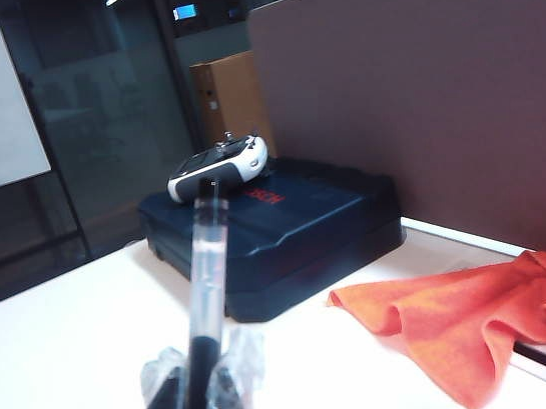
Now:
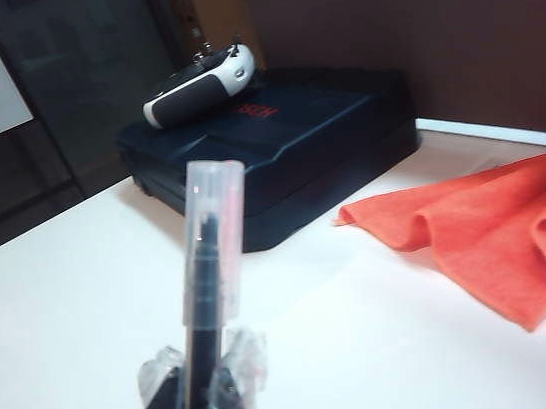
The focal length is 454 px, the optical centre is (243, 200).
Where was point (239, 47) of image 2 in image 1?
[256, 140]
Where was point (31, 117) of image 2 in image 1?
[49, 168]
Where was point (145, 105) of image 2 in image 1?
[170, 182]
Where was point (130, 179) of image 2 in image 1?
[145, 242]
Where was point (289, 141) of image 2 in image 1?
[291, 229]
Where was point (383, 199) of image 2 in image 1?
[366, 287]
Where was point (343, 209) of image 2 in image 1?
[332, 292]
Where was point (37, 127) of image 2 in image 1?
[52, 176]
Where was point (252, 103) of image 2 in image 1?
[263, 189]
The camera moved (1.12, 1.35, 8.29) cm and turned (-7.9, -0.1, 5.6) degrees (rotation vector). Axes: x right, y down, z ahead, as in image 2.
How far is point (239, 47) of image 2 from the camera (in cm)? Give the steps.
Match in image 1: (256, 140)
Lens distortion: small
With the camera's turn undone = (256, 140) rotated by (7.9, 0.1, -5.6) degrees = (248, 74)
Shift in y = 74 − 47 = 27 px
Pixels from centre = 74 − 200 = -126 px
Depth = (focal length × move down − pixels from centre × move ahead) / shift = (454 × 1.35 − (-126) × 8.29) / 27 = (612.9 − (-1044.54)) / 27 = 1657.44 / 27 = 61.4 cm
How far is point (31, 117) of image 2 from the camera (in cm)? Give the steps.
Match in image 1: (49, 168)
Lens distortion: small
With the camera's turn undone = (49, 168) rotated by (7.9, 0.1, -5.6) degrees = (41, 124)
Shift in x = 41 − 31 = 10 px
Pixels from centre = 41 − 243 = -202 px
Depth = (focal length × move right − pixels from centre × move ahead) / shift = (454 × 1.12 − (-202) × 8.29) / 10 = (508.48 − (-1674.58)) / 10 = 2183.06 / 10 = 218.3 cm
